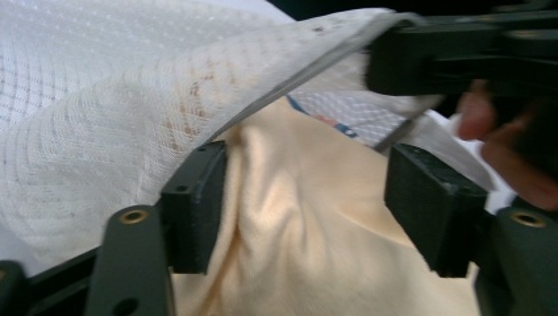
Question: Which is further off, the surface at (508, 231) or the surface at (44, 194)?
A. the surface at (44, 194)
B. the surface at (508, 231)
Answer: A. the surface at (44, 194)

Question: Checking: how far is the surface at (13, 91) from my camera right now?
A. 0.186m
B. 0.282m
C. 0.122m
D. 0.428m
Answer: A. 0.186m

Question: Can you tell me which is farther away, the surface at (177, 258) or the surface at (38, 220)?
A. the surface at (177, 258)
B. the surface at (38, 220)
Answer: B. the surface at (38, 220)

Question: Work out how far the surface at (179, 236) is from the camera's viewpoint.
A. 0.071m
B. 0.335m
C. 0.033m
D. 0.154m
Answer: A. 0.071m

Question: Can you tell how far the surface at (61, 208) is from the camera?
A. 0.131m
B. 0.091m
Answer: A. 0.131m

Question: Distance from the surface at (179, 236) to the surface at (13, 91)?
A. 0.198m
B. 0.410m
Answer: A. 0.198m

